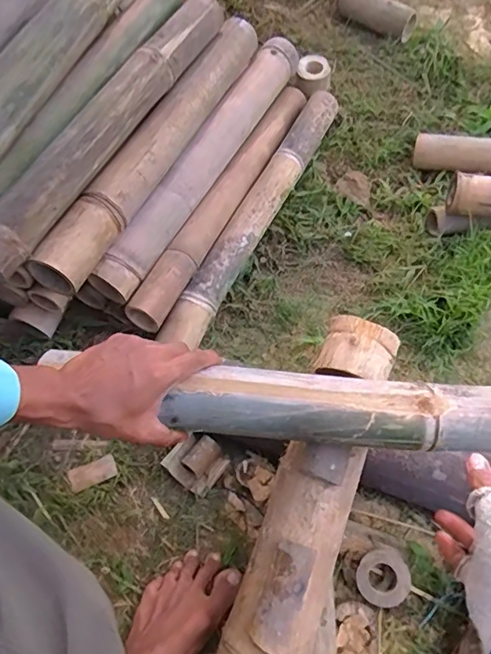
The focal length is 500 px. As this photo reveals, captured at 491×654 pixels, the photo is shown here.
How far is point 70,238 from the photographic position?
0.643 metres

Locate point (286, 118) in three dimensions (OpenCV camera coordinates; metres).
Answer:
(0.078, -0.398, 0.950)

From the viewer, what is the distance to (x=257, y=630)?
0.479 metres

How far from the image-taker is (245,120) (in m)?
0.886

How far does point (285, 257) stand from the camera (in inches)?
34.46

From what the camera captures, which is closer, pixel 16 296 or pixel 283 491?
pixel 283 491

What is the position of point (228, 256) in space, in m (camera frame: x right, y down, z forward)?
(-0.027, -0.114, 0.805)

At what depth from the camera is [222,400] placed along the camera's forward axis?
0.489 meters

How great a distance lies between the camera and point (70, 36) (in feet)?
2.346

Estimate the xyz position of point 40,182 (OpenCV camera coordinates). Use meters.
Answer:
(-0.257, -0.181, 0.625)

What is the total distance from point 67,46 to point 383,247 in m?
0.584

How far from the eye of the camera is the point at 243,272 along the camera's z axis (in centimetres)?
85.0

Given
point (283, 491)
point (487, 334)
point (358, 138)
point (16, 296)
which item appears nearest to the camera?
point (283, 491)

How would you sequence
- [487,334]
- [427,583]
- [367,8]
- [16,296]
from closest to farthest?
[427,583]
[16,296]
[487,334]
[367,8]

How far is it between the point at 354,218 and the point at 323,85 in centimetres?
33.4

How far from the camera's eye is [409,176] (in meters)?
0.964

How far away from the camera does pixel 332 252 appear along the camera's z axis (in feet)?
2.905

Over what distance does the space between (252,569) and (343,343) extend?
0.893 feet

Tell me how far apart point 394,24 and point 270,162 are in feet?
1.795

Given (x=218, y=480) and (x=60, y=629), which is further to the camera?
(x=218, y=480)

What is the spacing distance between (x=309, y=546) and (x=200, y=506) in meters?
0.208

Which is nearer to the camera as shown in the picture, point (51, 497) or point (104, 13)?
point (51, 497)

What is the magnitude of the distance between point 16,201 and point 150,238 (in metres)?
0.191
